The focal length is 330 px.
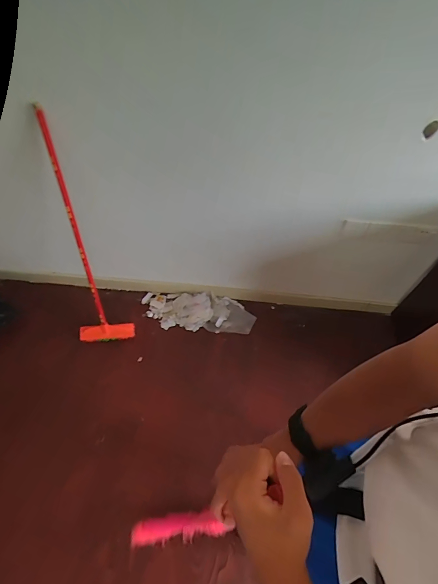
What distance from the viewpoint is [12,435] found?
4.496 feet

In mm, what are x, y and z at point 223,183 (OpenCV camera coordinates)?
(14, -340, 1044)

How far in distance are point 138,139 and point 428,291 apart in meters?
1.344

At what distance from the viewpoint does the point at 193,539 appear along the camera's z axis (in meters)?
1.106

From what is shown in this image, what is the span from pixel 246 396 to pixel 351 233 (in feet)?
2.772

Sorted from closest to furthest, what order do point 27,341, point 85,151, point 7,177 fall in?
1. point 85,151
2. point 7,177
3. point 27,341

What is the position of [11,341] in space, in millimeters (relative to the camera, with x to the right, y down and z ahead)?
(-945, 223, 1511)

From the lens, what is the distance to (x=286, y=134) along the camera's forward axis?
0.701 meters

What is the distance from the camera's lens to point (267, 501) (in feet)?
0.976

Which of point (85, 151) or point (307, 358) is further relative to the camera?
point (307, 358)

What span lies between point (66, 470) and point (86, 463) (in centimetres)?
7.4

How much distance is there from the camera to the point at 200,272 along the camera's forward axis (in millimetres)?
1571

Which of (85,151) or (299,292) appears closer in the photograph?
(85,151)

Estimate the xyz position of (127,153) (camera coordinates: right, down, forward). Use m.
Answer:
(-0.299, -0.455, 1.093)

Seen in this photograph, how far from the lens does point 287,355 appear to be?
1.593 meters

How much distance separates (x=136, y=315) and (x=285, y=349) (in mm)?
734

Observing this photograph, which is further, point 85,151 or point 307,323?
point 307,323

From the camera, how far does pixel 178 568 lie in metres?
1.084

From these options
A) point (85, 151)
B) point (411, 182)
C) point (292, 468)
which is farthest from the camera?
point (85, 151)

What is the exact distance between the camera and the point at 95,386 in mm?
1441

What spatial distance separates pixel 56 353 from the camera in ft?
4.935

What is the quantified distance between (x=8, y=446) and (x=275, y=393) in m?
1.160

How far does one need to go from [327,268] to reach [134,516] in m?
1.235
